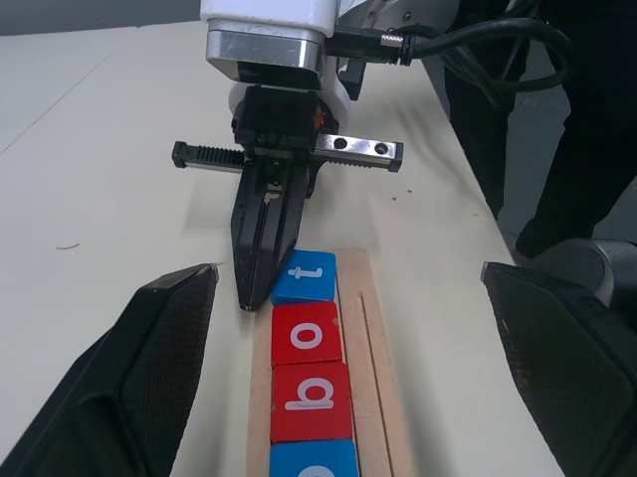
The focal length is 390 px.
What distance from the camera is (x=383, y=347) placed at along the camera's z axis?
0.17 m

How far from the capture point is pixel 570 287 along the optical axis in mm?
76

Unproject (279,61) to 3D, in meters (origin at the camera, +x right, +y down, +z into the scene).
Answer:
(-0.014, -0.063, 0.135)

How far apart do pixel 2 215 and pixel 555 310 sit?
1.127 feet

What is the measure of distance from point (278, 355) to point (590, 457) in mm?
121

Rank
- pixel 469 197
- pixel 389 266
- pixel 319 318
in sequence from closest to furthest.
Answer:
1. pixel 319 318
2. pixel 389 266
3. pixel 469 197

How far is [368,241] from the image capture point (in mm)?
228

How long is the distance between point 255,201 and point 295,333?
6.5cm

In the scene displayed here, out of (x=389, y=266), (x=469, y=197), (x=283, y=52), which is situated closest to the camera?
(x=283, y=52)

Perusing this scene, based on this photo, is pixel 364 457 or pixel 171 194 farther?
pixel 171 194

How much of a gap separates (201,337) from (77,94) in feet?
1.49

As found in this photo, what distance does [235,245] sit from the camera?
0.18m

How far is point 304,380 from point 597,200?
866 mm

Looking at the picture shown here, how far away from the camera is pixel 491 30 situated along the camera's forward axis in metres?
0.15

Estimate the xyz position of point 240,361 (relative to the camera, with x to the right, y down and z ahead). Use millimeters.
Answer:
(-36, 55, 182)

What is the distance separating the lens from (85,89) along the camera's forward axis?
1.426ft

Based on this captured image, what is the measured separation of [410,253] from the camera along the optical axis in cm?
21.9

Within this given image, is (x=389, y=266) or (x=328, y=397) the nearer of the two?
(x=328, y=397)

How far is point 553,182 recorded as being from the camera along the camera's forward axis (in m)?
0.83

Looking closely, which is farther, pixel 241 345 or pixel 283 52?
pixel 241 345

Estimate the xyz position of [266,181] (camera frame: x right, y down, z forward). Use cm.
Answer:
(-2.6, -3.0, 19.3)

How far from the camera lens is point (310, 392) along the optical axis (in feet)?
0.51
